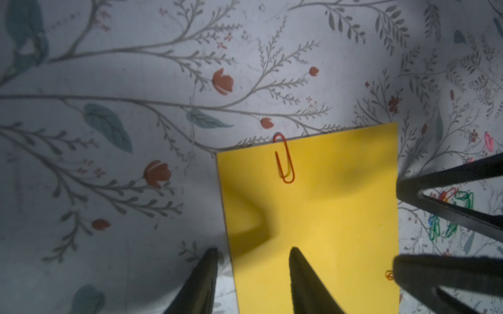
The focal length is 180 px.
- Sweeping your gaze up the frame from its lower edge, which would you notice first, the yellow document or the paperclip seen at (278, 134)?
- the yellow document
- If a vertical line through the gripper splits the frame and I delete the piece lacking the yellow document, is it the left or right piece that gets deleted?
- left
